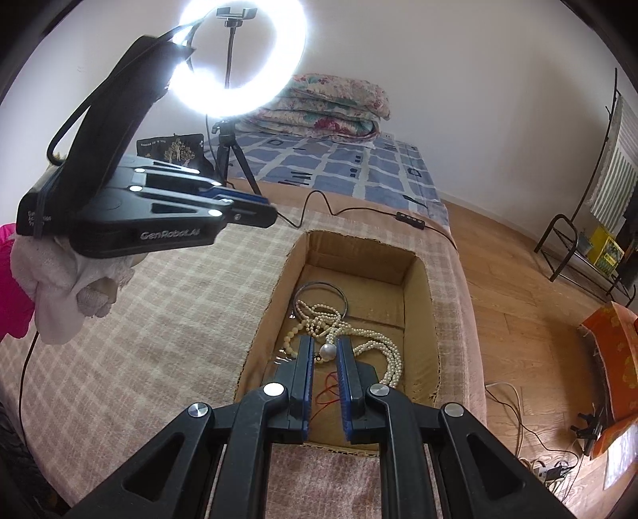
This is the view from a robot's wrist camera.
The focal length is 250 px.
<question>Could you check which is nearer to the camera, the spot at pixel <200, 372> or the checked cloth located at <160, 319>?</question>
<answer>The spot at pixel <200, 372> is the nearer one.</answer>
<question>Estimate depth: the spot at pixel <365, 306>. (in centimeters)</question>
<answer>Looks like 32.6 centimeters.</answer>
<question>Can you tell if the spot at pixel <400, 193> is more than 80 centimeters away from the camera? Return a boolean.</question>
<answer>False</answer>
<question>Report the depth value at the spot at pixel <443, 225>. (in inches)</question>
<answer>22.6 inches, roughly.</answer>
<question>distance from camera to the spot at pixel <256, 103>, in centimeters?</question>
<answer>Looks like 31.0 centimeters.</answer>
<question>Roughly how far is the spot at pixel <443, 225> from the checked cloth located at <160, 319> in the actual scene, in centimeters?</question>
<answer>64.1 centimeters or so.</answer>
